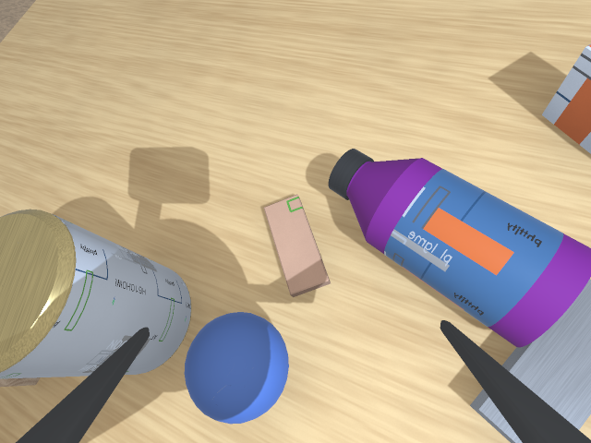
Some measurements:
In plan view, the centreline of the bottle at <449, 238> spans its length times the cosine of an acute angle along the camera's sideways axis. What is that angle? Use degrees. 41°
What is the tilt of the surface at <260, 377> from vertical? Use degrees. 42°
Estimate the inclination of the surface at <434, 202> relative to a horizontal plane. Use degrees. 3°
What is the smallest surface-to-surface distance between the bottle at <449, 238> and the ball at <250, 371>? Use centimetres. 7 cm
